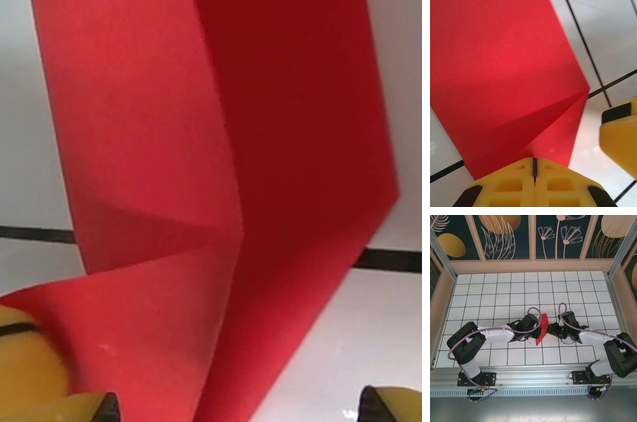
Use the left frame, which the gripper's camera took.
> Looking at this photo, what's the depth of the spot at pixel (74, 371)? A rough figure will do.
About 0.13 meters.
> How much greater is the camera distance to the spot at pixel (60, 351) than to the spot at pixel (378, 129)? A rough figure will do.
The spot at pixel (60, 351) sits 0.02 meters further back.
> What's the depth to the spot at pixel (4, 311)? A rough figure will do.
0.13 meters from the camera.
